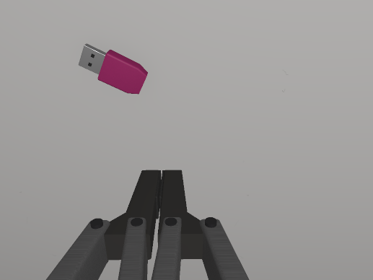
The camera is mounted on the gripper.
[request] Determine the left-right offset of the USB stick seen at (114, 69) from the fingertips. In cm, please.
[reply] left by 2.6 cm
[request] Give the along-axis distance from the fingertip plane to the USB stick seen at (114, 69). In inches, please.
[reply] 1.0 in
